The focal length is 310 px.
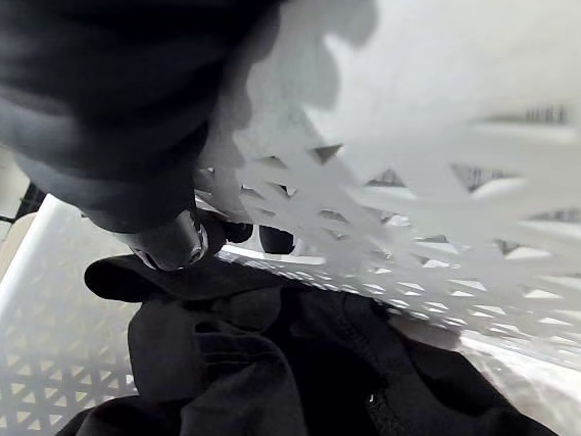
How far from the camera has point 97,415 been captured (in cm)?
11.6

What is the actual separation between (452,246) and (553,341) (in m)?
0.078

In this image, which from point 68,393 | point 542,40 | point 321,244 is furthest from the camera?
point 68,393

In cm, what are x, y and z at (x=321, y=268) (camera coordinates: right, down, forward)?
(1.2, 2.0, 12.3)

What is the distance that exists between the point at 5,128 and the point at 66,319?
0.178 metres

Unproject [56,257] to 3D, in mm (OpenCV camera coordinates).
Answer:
(-137, 23, 175)

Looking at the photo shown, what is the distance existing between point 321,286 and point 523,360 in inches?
3.96

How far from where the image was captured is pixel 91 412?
0.120 meters

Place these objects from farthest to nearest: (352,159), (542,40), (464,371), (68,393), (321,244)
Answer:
1. (68,393)
2. (464,371)
3. (321,244)
4. (352,159)
5. (542,40)

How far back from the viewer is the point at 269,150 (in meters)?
0.058

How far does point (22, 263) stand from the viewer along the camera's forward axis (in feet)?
0.539

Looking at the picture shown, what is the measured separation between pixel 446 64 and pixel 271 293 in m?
0.131

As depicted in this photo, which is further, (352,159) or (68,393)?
(68,393)

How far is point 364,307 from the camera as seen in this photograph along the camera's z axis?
142 millimetres

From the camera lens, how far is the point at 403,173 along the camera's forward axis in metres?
0.051

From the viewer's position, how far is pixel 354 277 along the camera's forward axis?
0.392 ft

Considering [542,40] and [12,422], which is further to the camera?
[12,422]

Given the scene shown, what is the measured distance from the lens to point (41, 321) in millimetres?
170

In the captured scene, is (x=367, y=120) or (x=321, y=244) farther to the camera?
(x=321, y=244)

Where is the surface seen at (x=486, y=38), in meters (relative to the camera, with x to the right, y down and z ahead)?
(0.021, -0.019, 0.034)

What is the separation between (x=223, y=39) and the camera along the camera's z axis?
4.5cm

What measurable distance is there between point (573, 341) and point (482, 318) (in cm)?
2.6

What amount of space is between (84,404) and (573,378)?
0.257 m
